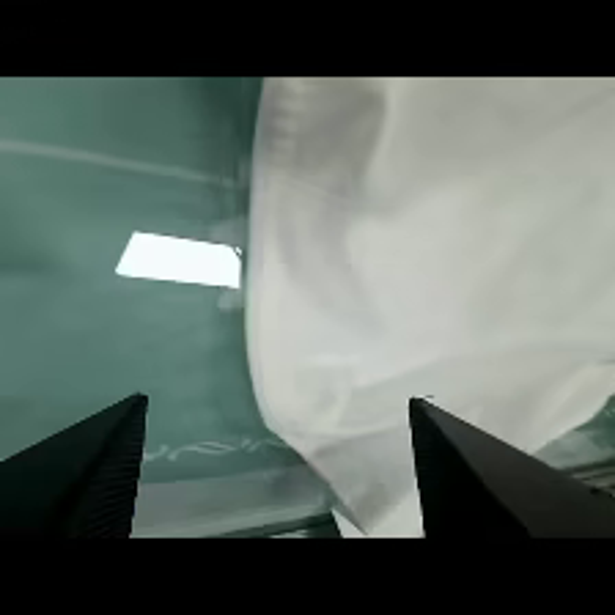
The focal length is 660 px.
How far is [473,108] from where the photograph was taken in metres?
0.215
